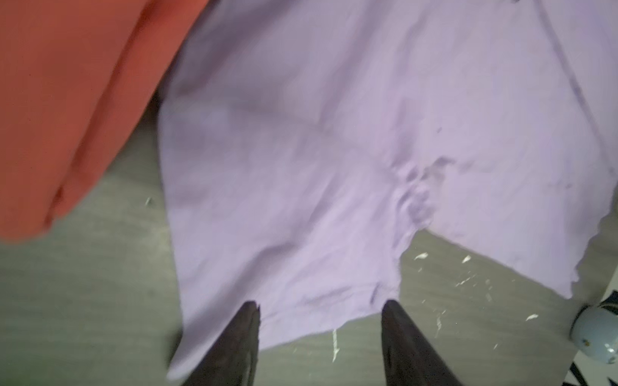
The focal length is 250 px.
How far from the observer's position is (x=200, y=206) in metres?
0.161

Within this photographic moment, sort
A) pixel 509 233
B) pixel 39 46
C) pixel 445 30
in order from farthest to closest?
pixel 509 233
pixel 445 30
pixel 39 46

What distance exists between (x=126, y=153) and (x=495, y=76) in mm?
306

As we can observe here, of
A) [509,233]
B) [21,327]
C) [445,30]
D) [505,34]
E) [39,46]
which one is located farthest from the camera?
[509,233]

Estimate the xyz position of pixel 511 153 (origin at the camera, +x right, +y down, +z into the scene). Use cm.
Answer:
(22.7, -4.2, 27.4)

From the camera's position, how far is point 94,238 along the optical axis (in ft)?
0.476

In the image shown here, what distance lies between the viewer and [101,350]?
0.535 feet

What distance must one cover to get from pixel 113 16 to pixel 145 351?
178 mm

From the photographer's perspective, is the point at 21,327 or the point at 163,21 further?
the point at 21,327

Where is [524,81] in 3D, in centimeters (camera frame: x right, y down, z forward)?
(22.7, -11.0, 25.1)

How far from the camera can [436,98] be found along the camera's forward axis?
0.691 ft

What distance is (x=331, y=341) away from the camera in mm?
238

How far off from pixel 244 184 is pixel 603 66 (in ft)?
1.553

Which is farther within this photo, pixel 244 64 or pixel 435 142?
pixel 435 142

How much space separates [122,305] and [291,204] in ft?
0.376

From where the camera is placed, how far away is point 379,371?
0.278 m

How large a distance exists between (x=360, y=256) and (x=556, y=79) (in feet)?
0.985

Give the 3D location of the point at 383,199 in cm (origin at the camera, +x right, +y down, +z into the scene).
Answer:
(6.5, 0.4, 21.8)

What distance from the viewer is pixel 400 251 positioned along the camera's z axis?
244mm

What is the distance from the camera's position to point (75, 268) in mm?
146

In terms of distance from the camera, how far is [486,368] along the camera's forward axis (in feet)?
1.247

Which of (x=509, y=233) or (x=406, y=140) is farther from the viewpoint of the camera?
(x=509, y=233)

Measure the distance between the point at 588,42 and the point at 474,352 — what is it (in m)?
0.392
